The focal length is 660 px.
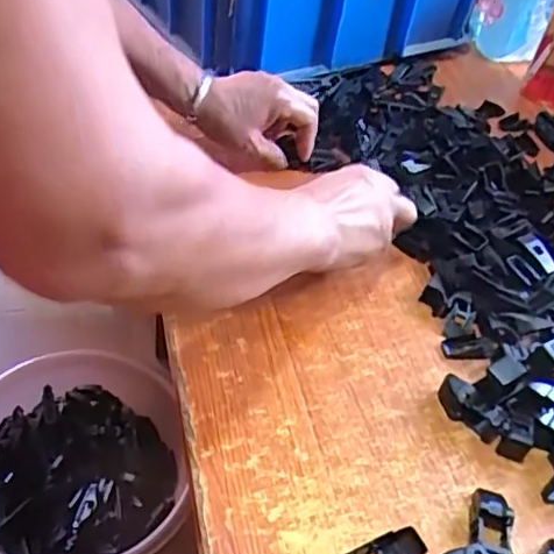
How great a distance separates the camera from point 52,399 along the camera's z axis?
3.368ft

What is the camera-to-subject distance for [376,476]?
450 mm

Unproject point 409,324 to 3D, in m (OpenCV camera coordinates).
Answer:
(0.107, 0.039, 0.553)

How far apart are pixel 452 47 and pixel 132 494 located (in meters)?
0.77

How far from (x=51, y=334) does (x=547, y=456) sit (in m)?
0.98

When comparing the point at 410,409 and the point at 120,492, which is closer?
the point at 410,409

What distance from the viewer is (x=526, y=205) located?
626mm

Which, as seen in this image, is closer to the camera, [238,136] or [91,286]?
[91,286]

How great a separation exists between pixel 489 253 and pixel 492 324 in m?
0.07

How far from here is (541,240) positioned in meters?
0.59

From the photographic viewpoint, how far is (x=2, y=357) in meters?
1.22

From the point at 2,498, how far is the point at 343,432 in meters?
0.66

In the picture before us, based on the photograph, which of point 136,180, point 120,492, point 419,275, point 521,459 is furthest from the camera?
point 120,492

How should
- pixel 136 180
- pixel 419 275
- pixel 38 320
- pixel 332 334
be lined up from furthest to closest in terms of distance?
pixel 38 320 > pixel 419 275 > pixel 332 334 > pixel 136 180

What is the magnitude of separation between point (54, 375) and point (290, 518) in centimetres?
70.8

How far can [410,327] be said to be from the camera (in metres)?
0.55

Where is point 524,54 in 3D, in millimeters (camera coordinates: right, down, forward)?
(313, -284, 870)

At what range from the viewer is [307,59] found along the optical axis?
758 millimetres

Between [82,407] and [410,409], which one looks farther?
[82,407]

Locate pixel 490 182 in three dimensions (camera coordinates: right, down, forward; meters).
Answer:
(0.201, -0.090, 0.646)

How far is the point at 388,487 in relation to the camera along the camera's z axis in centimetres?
44.7

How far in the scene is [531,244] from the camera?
591mm

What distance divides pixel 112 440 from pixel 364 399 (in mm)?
635
